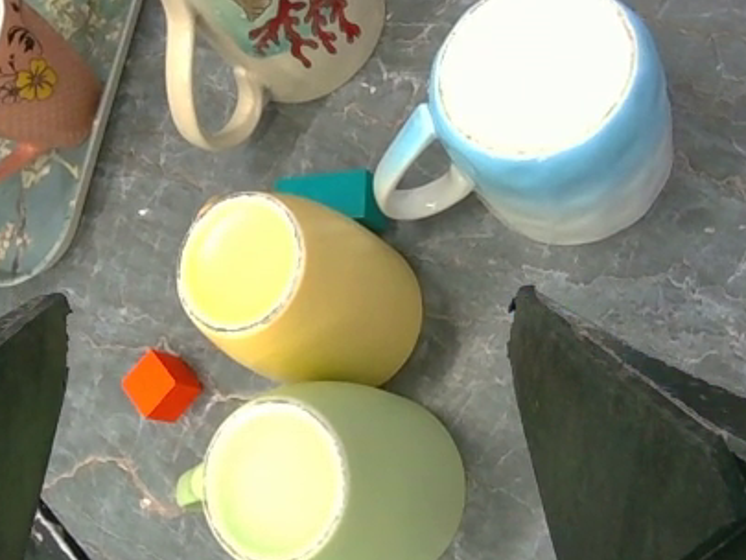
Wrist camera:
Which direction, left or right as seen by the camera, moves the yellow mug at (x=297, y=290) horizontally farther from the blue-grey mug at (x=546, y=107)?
left
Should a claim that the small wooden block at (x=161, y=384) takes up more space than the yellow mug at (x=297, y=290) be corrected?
yes
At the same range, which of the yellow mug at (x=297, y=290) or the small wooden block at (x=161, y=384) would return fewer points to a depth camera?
the small wooden block
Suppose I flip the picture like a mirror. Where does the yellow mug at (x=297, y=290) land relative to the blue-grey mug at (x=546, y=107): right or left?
right
